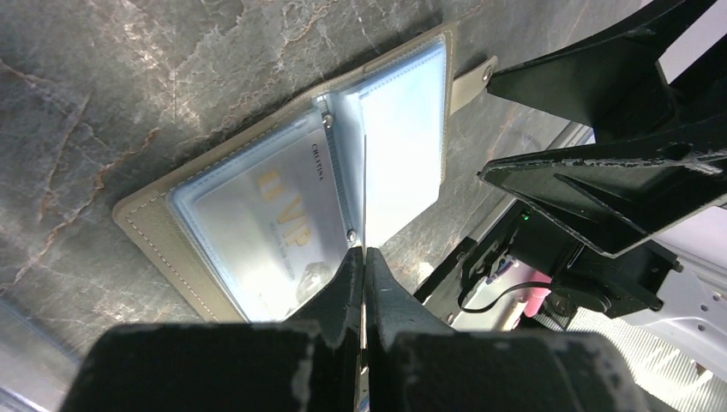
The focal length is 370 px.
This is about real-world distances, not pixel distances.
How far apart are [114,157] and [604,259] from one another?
0.40 m

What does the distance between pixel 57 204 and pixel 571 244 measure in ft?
1.38

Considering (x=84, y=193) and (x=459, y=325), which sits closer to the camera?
(x=84, y=193)

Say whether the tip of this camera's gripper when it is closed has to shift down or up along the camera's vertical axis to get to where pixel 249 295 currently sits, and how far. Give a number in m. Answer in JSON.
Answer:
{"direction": "down", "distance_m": 0.018}

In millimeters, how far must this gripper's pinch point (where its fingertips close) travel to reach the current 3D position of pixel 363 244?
48

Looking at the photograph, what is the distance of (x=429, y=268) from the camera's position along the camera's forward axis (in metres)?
0.33

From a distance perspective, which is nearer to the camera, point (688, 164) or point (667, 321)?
point (688, 164)

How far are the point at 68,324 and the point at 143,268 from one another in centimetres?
2.6

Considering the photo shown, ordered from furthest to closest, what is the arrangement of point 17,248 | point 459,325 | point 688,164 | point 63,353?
point 459,325, point 688,164, point 63,353, point 17,248

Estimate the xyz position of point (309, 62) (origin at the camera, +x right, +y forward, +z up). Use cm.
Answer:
(-2.2, 13.6, 5.3)

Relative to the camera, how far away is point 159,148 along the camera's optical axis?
4.35 inches

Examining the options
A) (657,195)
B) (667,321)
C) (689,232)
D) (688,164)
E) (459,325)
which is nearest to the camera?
(688,164)

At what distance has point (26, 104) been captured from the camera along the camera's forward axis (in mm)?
85

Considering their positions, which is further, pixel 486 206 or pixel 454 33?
pixel 486 206

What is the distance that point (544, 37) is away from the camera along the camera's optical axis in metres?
0.28

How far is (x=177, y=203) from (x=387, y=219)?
0.11 meters

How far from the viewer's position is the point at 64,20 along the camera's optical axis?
0.271 ft

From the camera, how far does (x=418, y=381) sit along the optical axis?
0.03 m

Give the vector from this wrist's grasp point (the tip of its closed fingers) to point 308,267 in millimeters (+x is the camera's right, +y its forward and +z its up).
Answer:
(-27, 24, -10)

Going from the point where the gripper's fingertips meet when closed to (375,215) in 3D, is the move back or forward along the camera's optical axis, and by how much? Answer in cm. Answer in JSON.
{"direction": "forward", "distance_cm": 4.3}

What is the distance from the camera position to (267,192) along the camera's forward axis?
0.439ft

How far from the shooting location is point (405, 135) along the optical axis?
0.17 m

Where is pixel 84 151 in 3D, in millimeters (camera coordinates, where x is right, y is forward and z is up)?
(-75, 97, 15)

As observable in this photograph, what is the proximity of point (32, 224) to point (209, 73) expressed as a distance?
0.06m

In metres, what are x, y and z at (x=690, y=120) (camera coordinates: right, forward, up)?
(0.153, 0.176, 0.042)

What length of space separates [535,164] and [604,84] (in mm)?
93

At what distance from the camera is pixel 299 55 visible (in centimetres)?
13.1
